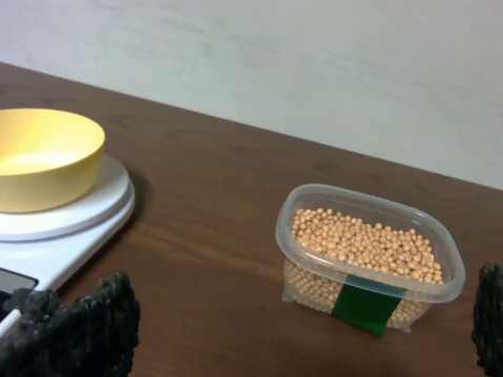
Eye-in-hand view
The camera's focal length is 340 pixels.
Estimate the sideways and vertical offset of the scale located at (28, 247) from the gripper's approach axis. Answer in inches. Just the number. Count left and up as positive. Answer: 8.6, -3.4
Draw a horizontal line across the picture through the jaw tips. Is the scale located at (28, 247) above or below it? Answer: Above.
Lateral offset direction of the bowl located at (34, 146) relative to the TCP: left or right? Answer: left
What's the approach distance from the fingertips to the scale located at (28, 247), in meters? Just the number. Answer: 0.151
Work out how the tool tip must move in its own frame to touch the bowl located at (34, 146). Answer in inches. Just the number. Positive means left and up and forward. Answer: 10.2, -1.1, 9.4
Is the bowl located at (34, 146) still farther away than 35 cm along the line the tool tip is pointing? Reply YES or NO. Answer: NO.
